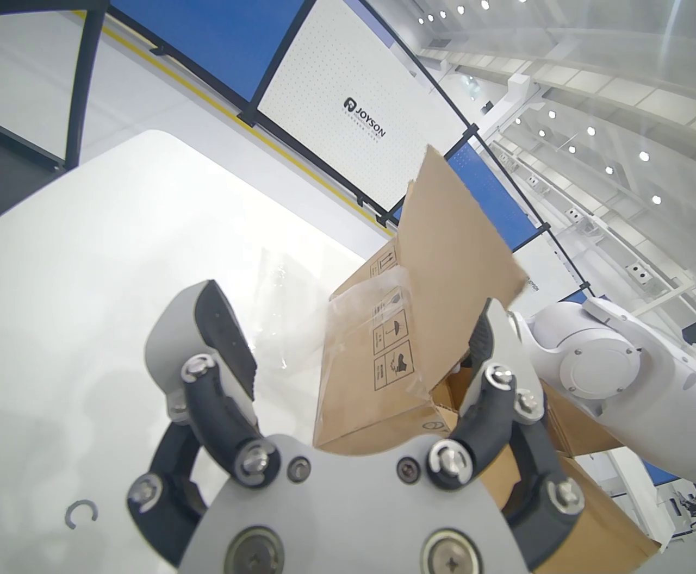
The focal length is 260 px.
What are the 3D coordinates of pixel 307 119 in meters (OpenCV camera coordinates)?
(-0.371, -1.313, 2.006)

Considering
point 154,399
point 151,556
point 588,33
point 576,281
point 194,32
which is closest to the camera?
point 151,556

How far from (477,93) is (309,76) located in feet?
24.250

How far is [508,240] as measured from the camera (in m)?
2.770

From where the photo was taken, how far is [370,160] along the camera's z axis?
2.232 m

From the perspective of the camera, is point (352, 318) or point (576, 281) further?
point (576, 281)

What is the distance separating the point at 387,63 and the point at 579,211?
705.2 cm

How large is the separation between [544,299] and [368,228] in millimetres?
2677

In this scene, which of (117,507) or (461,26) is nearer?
(117,507)

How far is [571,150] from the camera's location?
6.600 m

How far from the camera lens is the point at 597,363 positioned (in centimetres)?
24.6

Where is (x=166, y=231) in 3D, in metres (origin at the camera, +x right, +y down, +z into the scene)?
(-0.229, -0.066, 0.307)

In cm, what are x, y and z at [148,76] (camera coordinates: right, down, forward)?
(-128.6, -130.6, 148.7)

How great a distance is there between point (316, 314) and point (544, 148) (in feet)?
30.889

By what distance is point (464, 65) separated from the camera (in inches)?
276.80

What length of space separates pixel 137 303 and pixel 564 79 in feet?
29.361

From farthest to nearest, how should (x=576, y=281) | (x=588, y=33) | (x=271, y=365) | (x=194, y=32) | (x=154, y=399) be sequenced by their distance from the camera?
(x=588, y=33), (x=576, y=281), (x=194, y=32), (x=271, y=365), (x=154, y=399)

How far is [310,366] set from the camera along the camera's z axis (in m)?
0.335

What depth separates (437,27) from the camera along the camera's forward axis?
695.5 cm

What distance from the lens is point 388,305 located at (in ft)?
0.940

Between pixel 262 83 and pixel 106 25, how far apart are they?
1057mm

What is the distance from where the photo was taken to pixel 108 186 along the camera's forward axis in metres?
0.288

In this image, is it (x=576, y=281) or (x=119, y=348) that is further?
(x=576, y=281)
